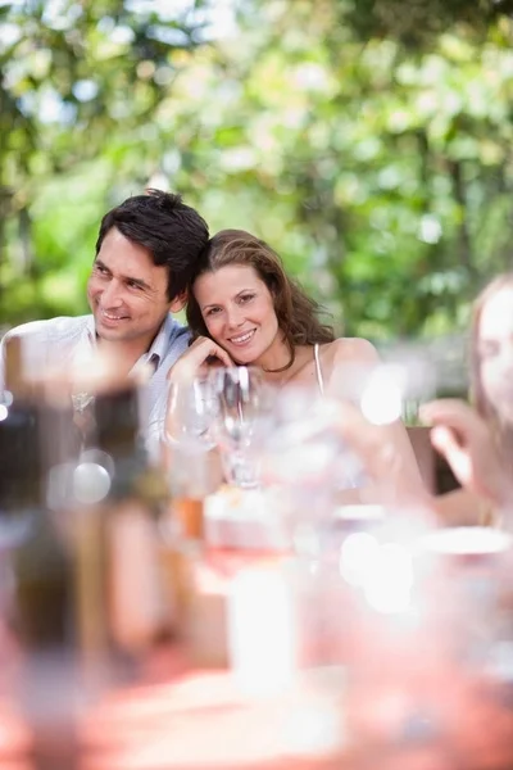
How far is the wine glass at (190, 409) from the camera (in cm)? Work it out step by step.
Endpoints: (205, 376), (204, 450)
Physical span: about 11.1 cm
Apparent span = sqrt((205 - 204)^2 + (450 - 376)^2) = 74 px
Focal length: about 2960 px
Depth = focal length * physical span / apparent span = 2960 * 11.1 / 74 = 444.0 cm
